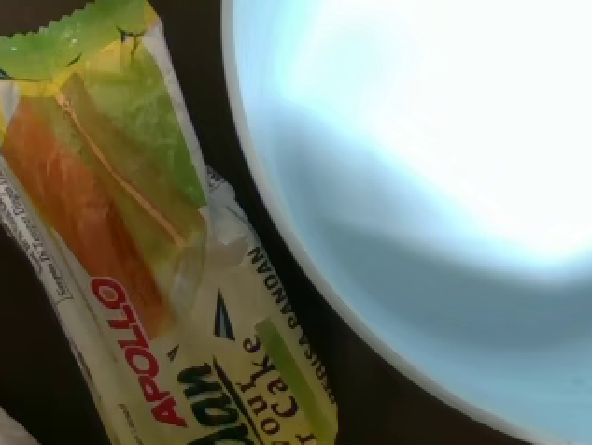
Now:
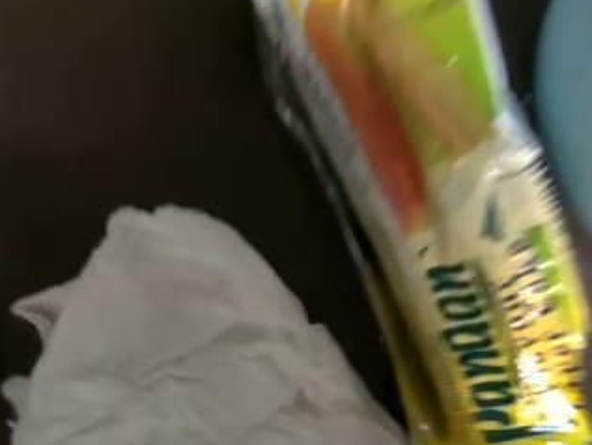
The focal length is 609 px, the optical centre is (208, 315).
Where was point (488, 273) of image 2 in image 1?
[231, 374]
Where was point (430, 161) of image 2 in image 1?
[153, 260]
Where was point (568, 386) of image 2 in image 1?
out of view
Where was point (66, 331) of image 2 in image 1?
out of view
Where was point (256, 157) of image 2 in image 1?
out of view
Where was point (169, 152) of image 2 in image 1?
out of view
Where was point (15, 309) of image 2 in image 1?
out of view
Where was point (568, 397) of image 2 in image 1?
out of view
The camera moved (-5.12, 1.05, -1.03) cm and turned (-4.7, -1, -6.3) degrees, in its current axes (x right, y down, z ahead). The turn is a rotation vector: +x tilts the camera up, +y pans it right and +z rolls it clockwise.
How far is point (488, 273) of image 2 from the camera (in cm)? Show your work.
In image 1: (231, 374)
Lens distortion: small
Without the rotation = (231, 374) rotated by (4.7, 1, 6.3) degrees = (238, 327)
Shift in x = 238 - 488 = -250 px
Pixels from centre = 238 - 208 = 30 px
Depth = (focal length * move right - pixels from centre * move ahead) / shift = (609 * (-5.12) - 30 * (-1.03)) / (-250) = (-3118.08 - (-30.9)) / (-250) = -3087.18 / (-250) = 12.3 cm
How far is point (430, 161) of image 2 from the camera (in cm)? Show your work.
In image 1: (153, 260)
Lens distortion: small
Without the rotation = (153, 260) rotated by (4.7, 1, 6.3) degrees = (172, 204)
Shift in x = 172 - 430 = -258 px
Pixels from centre = 172 - 208 = -36 px
Depth = (focal length * move right - pixels from centre * move ahead) / shift = (609 * (-5.12) - (-36) * (-1.03)) / (-258) = (-3118.08 - 37.08) / (-258) = -3155.16 / (-258) = 12.2 cm
